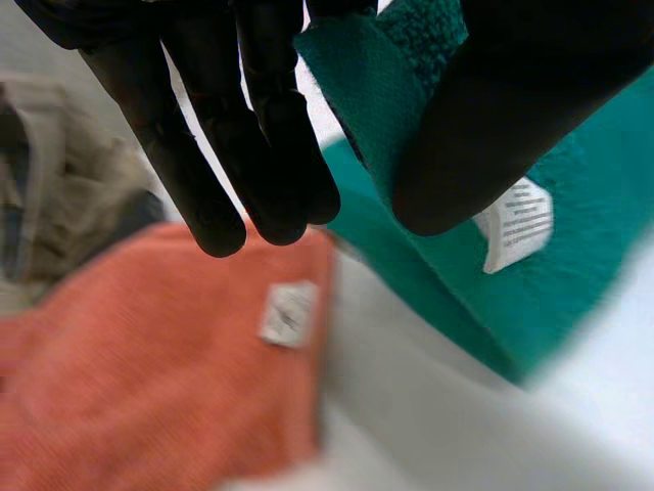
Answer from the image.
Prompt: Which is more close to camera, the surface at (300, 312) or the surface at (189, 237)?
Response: The surface at (300, 312)

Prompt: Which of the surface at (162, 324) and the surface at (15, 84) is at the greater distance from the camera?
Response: The surface at (15, 84)

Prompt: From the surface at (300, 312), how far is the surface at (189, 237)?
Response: Approx. 0.114m

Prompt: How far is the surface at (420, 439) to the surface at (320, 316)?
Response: Approx. 0.099m

